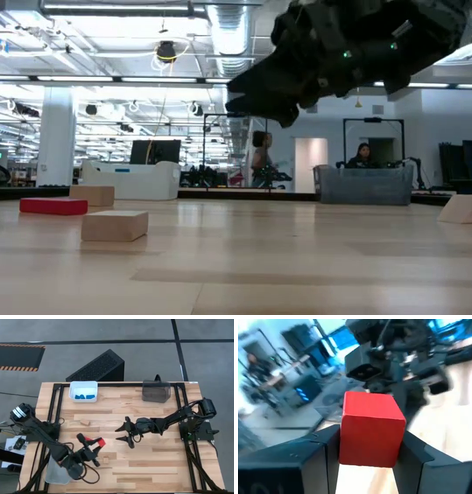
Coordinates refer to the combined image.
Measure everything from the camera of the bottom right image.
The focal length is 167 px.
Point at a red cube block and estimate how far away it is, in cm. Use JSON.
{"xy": [371, 430], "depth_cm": 8.0}
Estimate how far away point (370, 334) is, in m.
0.269
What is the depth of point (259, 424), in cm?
423.5
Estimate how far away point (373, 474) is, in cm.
35.8
